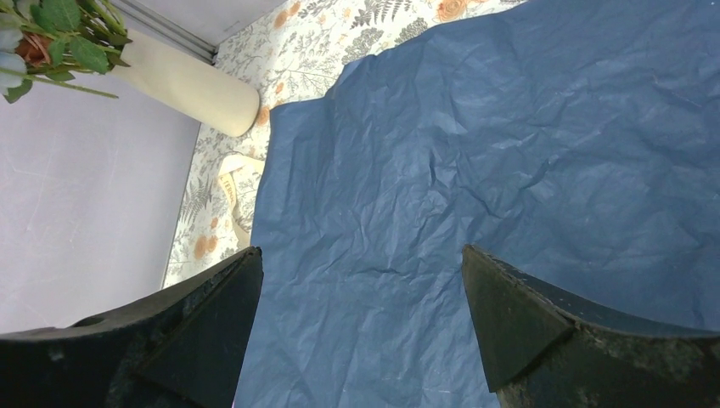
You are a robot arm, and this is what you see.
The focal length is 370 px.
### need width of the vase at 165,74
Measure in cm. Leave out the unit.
8.2

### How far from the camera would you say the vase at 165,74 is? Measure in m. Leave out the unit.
0.535

